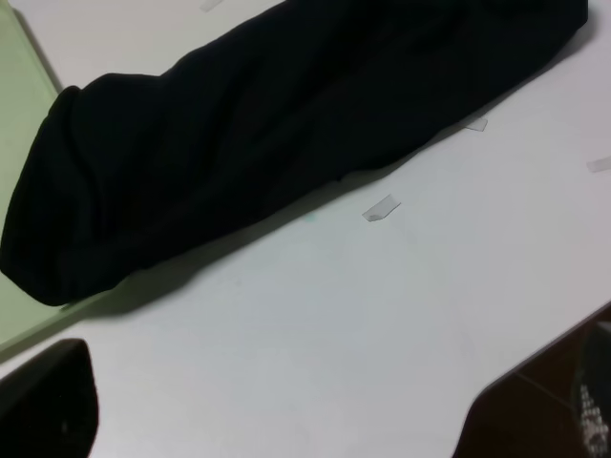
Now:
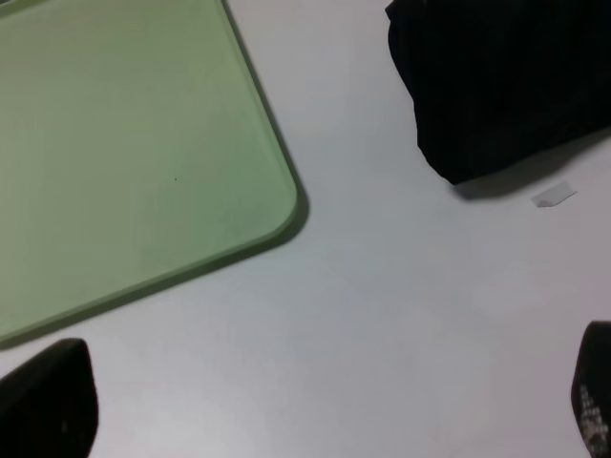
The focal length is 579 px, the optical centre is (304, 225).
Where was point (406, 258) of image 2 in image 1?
[256, 287]
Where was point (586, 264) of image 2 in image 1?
[417, 268]
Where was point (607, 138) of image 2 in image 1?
[420, 152]
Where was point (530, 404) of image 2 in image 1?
[384, 407]
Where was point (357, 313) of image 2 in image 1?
[214, 350]
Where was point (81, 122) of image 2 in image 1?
out of view
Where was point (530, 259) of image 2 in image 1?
[368, 270]
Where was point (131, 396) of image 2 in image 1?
out of view
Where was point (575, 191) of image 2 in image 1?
[399, 202]
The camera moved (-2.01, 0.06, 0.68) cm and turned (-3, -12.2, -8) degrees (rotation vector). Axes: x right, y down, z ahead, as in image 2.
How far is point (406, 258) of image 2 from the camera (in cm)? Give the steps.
In image 1: (256, 287)
Lens distortion: small
With the camera's turn undone = (256, 287) rotated by (3, 12.2, 8) degrees = (373, 258)
Disparity in x = 373 - 406 = -33 px
Pixels from centre = 373 - 304 = 69 px
Depth = (focal length * move right - pixels from centre * move ahead) / disparity = (579 * (-2.01) - 69 * 0.68) / (-33) = (-1163.79 - 46.92) / (-33) = -1210.71 / (-33) = 36.7 cm
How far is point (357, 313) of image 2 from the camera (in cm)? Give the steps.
In image 1: (214, 350)
Lens distortion: small
With the camera's turn undone = (214, 350) rotated by (3, 12.2, 8) degrees = (324, 312)
Disparity in x = 324 - 357 = -33 px
Pixels from centre = 324 - 304 = 20 px
Depth = (focal length * move right - pixels from centre * move ahead) / disparity = (579 * (-2.01) - 20 * 0.68) / (-33) = (-1163.79 - 13.6) / (-33) = -1177.39 / (-33) = 35.7 cm
